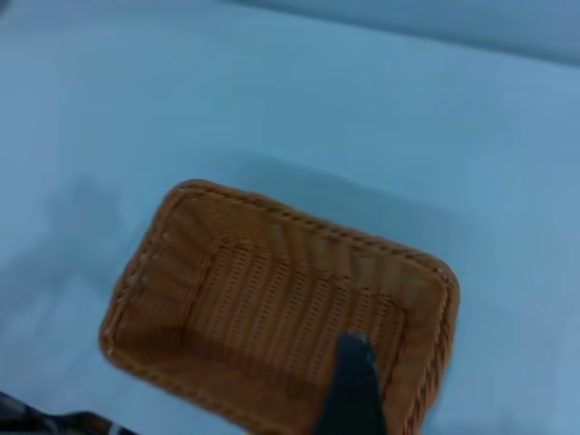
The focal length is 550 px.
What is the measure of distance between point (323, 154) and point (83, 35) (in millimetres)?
441

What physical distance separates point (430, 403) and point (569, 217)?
0.29 m

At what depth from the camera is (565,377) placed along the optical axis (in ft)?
1.82

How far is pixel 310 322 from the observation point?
22.86 inches

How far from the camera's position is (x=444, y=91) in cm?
69.4

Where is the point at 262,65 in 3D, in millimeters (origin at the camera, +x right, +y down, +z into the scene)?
(-32, -218, 766)

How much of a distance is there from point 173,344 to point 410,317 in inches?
9.95

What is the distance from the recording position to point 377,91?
2.344 feet

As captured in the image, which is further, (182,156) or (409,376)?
(182,156)

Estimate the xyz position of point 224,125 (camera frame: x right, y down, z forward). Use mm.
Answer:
(-83, -131, 745)

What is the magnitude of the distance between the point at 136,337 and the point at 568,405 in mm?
433

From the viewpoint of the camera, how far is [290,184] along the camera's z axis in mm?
695

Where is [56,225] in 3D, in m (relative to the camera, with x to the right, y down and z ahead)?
(-0.309, 0.004, 0.750)

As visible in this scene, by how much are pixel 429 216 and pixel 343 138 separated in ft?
0.49

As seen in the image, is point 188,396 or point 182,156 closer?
point 188,396

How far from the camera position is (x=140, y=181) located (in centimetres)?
74.4

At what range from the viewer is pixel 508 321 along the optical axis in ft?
1.92

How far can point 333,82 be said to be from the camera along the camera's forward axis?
0.73 m

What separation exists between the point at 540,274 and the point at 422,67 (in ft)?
0.97

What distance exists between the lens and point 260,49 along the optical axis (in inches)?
30.54

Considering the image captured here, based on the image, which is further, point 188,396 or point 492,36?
point 492,36
